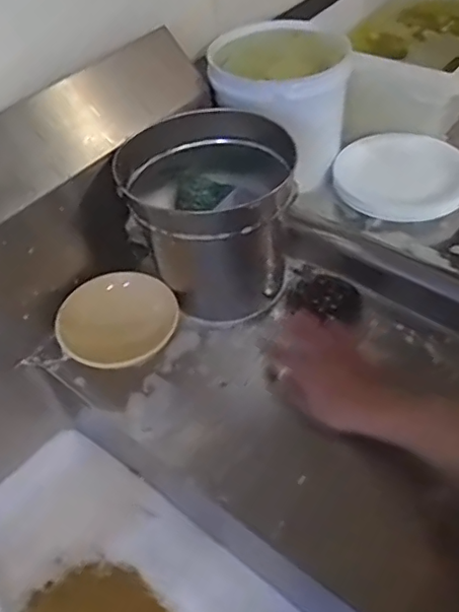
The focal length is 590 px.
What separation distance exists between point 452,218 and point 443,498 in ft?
1.219

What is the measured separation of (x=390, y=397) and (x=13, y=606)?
50.2 cm

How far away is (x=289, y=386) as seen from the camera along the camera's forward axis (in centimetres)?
68.1

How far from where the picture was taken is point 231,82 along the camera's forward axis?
0.753 metres

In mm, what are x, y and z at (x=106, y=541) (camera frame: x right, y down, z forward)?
(-151, 290, 752)

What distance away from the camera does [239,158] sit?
2.450 ft

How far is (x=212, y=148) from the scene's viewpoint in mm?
743

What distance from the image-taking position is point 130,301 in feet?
2.394

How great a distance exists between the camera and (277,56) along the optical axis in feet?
2.902

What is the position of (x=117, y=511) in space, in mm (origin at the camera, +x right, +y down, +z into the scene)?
(-143, 260, 773)

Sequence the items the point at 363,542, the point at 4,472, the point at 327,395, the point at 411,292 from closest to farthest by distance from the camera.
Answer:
the point at 363,542 → the point at 327,395 → the point at 411,292 → the point at 4,472

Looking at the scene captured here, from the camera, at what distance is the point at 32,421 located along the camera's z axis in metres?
0.814

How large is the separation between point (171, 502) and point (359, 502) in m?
0.272

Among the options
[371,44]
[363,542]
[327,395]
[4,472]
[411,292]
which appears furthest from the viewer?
[371,44]

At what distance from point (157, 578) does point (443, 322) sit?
456 millimetres

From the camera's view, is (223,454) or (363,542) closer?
(363,542)

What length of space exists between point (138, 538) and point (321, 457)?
28.0 cm

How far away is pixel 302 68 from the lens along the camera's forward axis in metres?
0.890

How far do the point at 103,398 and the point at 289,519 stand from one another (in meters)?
0.266

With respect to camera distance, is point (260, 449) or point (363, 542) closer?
point (363, 542)

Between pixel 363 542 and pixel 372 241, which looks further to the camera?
pixel 372 241

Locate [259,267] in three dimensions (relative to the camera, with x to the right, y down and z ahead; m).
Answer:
(0.038, -0.048, 0.737)

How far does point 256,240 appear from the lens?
71.5cm
